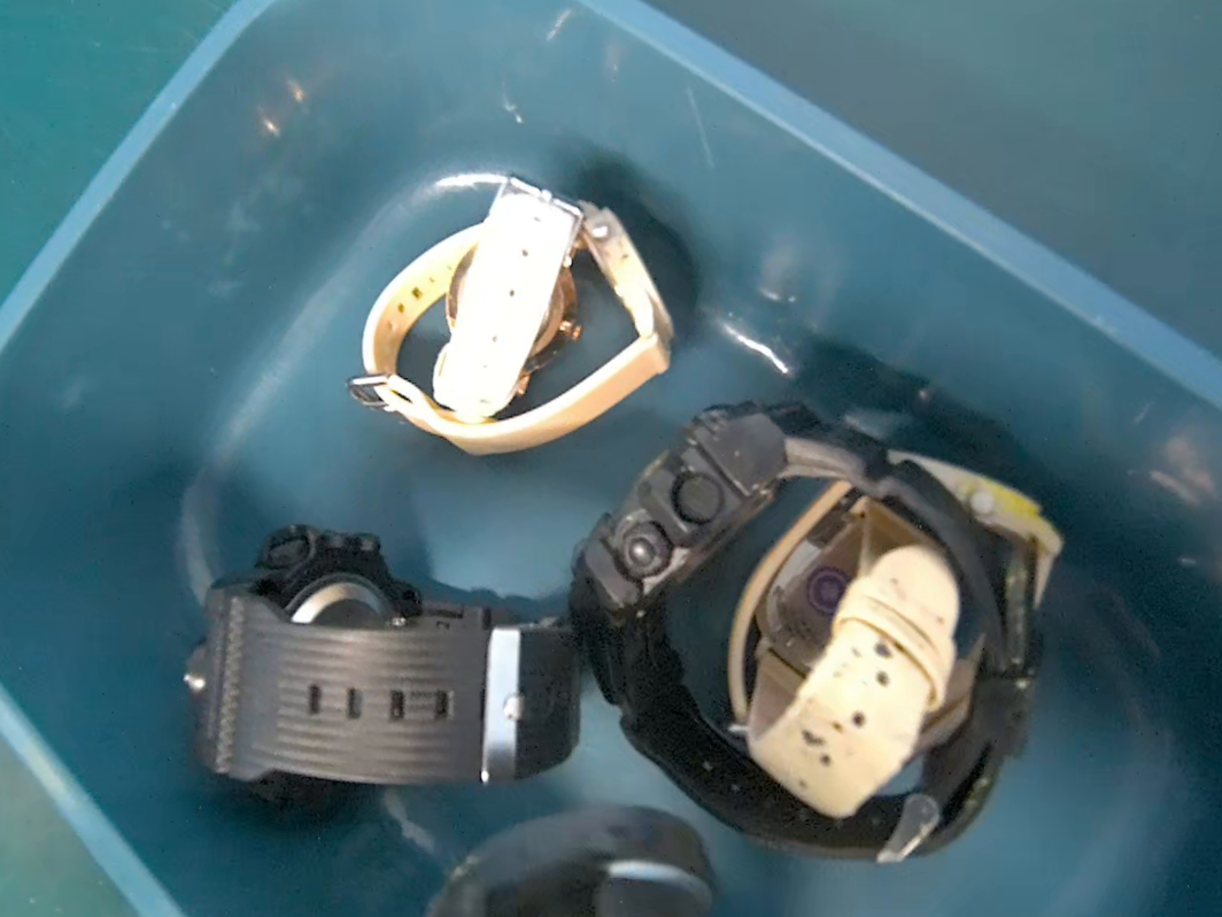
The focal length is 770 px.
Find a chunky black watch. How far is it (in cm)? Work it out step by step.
Location: (345, 683)
Edge pixels: (195, 652), (575, 659)
Apparent size = √((575 − 195)² + (659 − 652)²) = 380 px
Actual size ≈ 6.8 cm
Depth = focal length × actual size ÷ apparent size = 770 × 6.8 ÷ 380 = 13.8 cm
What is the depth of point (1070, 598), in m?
0.163
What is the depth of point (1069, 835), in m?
0.159
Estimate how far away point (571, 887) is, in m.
0.085
